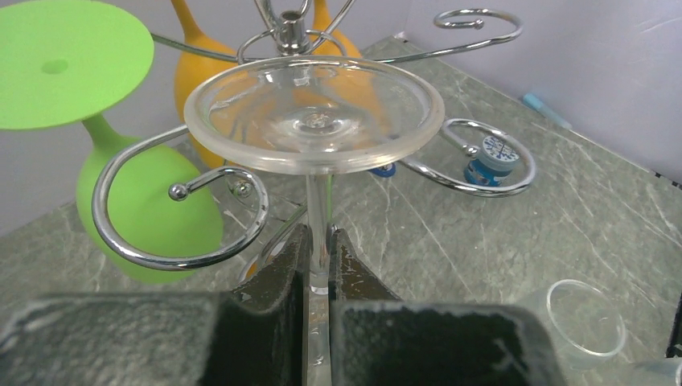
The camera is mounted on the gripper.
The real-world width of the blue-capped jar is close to 5.4 centimetres.
